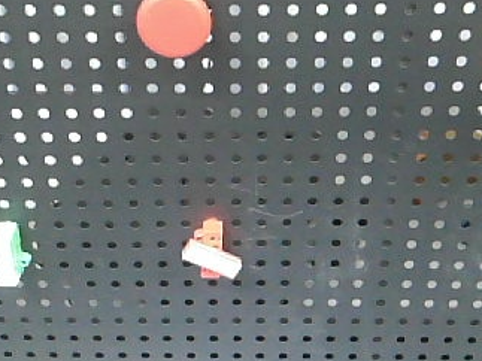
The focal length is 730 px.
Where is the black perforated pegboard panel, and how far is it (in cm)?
(369, 91), 41.8 cm
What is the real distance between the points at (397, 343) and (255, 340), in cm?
9.7
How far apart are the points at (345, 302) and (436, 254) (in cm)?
6.8
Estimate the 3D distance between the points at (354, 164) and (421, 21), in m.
0.10
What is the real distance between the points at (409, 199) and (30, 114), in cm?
23.2
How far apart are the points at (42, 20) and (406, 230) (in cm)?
25.3
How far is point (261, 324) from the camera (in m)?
0.50
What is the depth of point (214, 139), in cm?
43.4
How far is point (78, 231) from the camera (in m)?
0.46
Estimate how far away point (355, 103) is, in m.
0.42
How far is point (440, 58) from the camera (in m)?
0.41
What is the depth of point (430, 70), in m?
0.41
